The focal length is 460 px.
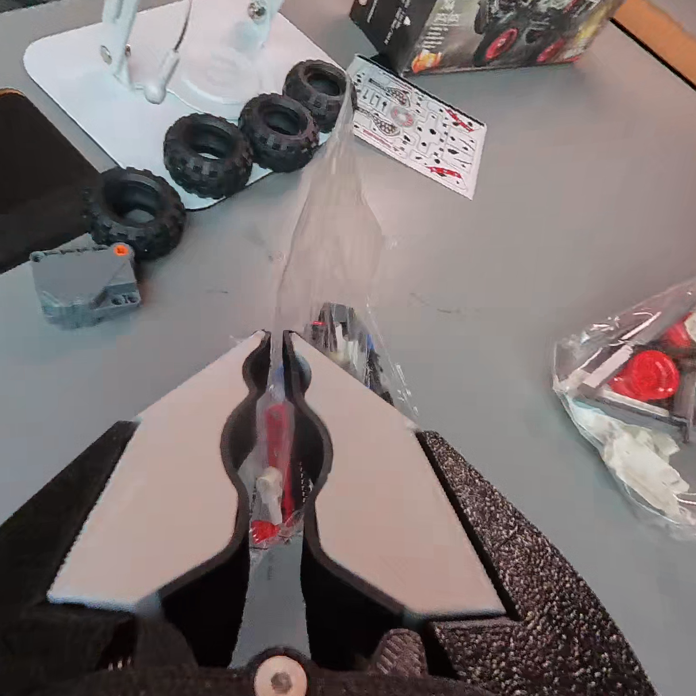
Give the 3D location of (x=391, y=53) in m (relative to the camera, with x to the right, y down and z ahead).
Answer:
(0.030, -0.256, 0.446)

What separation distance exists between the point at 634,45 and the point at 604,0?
0.638 ft

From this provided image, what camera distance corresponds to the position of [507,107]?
0.497 m

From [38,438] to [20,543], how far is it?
0.164m

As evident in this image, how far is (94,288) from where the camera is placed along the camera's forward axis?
8.50 inches

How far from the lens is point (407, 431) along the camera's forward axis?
0.097 meters

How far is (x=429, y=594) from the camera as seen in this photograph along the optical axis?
0.065m

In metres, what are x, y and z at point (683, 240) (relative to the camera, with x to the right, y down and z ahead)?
(0.301, -0.093, 0.498)

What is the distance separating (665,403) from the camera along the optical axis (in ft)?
1.109

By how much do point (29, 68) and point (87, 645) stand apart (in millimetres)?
368

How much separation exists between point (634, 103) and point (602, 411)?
440 mm

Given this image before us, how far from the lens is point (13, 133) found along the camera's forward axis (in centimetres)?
26.4

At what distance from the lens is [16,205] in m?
0.243

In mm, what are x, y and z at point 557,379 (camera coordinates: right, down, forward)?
(134, 25, 337)

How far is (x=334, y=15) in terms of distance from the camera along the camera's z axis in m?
0.461

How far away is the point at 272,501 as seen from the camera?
6.31 inches

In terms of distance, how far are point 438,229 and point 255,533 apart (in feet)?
0.888
